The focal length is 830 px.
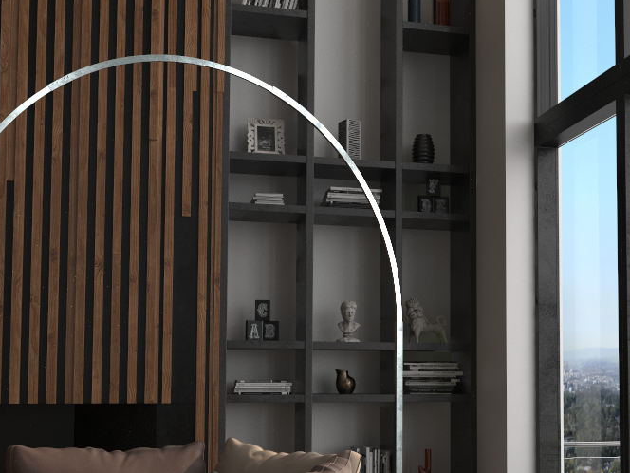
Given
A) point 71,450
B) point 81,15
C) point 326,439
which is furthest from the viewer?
point 326,439

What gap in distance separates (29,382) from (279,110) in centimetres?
210

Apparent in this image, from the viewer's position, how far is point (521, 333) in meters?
4.28

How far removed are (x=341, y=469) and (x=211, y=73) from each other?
2571 millimetres

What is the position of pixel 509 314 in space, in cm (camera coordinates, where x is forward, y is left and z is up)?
(429, -102, -41)

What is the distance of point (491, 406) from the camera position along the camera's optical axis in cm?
442

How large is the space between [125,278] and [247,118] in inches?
51.1

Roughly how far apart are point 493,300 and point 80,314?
2154 mm

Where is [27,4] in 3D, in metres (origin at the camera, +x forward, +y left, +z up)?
(4.35, 1.42, 1.14)

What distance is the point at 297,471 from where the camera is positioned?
2.90 meters

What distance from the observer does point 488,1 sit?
15.8ft

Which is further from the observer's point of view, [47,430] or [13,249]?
[47,430]

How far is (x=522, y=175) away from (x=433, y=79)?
3.62ft

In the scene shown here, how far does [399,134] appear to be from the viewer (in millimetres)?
4786

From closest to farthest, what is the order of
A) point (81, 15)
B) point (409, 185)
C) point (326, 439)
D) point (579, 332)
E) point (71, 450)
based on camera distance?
point (71, 450)
point (579, 332)
point (81, 15)
point (326, 439)
point (409, 185)

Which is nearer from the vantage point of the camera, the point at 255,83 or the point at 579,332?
the point at 255,83

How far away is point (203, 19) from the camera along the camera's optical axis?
451 centimetres

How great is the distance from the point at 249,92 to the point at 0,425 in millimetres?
2329

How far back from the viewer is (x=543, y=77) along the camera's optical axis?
4492 mm

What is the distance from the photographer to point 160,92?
4415 millimetres

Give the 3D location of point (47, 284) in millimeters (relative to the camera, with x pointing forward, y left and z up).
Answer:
(4173, 1317, -243)

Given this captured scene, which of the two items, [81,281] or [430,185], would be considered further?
[430,185]

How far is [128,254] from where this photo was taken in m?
4.27
